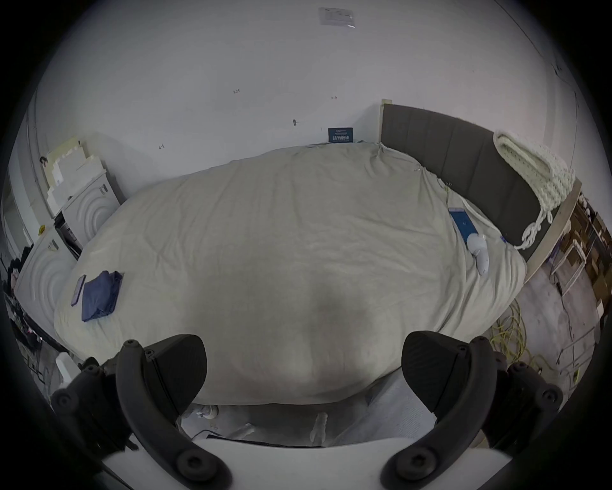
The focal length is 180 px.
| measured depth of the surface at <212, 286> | 36.5 cm |
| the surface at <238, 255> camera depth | 42.8 cm |
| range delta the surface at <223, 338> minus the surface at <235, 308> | -4.5 cm |
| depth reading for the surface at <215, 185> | 75.3 cm |
